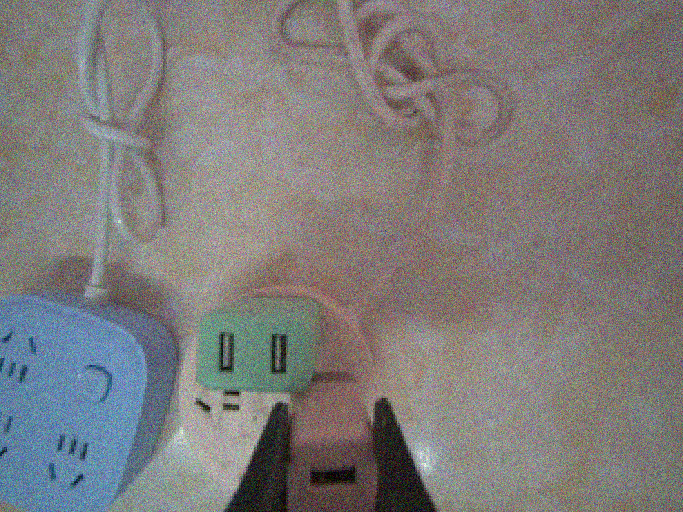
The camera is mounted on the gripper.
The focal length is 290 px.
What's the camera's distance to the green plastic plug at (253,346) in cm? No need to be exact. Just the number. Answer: 10
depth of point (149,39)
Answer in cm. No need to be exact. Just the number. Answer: 18
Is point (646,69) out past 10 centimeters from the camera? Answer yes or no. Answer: Yes.
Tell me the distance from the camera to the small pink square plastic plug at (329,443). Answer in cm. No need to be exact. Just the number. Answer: 7
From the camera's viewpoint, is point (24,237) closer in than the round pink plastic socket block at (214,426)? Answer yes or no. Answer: No.
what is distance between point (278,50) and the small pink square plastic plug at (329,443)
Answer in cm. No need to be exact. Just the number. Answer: 18
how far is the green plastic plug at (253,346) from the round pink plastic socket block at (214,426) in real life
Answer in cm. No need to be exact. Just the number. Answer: 7
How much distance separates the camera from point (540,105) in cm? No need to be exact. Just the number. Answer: 18
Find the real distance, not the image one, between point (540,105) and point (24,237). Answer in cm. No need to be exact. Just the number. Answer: 32
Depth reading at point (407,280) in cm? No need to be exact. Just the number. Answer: 17
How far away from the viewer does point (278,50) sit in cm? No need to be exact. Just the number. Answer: 16
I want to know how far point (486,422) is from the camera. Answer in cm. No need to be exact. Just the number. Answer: 17
